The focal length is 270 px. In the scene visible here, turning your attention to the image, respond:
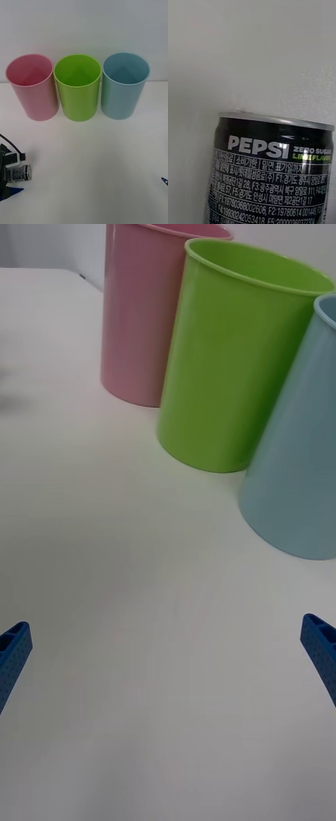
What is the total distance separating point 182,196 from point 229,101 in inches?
2.27

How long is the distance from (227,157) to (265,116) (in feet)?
0.071

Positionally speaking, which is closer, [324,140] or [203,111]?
[324,140]

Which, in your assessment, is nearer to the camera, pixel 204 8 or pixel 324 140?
pixel 324 140

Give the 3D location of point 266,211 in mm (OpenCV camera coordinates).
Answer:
(5, 36, 97)

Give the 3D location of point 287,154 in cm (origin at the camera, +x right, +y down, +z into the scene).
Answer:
(1.3, 1.6, 9.8)

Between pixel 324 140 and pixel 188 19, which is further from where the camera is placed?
pixel 188 19

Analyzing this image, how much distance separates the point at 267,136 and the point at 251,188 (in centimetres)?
2.0

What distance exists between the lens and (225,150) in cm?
10.6

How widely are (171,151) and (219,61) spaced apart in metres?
0.056

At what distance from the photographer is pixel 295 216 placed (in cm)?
9.8

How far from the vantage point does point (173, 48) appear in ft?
0.499

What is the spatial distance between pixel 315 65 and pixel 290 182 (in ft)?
0.231

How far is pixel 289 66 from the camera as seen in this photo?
0.471ft

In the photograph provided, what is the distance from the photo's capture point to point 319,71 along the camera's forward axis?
0.465 ft

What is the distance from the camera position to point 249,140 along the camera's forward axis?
0.101 m

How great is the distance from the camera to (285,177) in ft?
0.320

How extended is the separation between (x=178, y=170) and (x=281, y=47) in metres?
0.087

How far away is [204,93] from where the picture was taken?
0.148 meters

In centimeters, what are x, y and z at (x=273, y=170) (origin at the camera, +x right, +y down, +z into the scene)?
(0.8, 2.1, 9.8)

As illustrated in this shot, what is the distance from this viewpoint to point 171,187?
0.147m
